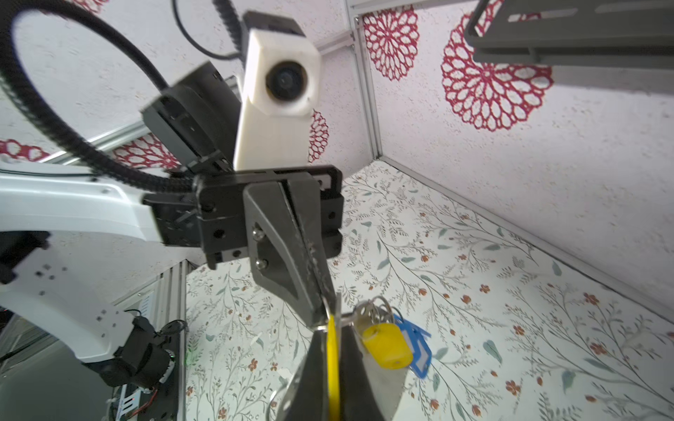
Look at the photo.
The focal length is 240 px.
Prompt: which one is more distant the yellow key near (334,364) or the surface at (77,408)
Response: That's the surface at (77,408).

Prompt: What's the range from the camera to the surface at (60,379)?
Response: The surface at (60,379) sits about 54.7 centimeters away.

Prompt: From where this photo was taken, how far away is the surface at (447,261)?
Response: The camera is 48.9 centimeters from the surface at (447,261).

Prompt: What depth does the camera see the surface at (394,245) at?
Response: About 55.7 centimeters from the camera.

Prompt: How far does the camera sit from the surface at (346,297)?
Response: Roughly 49.5 centimeters from the viewpoint.

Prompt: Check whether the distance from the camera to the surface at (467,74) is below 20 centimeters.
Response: No

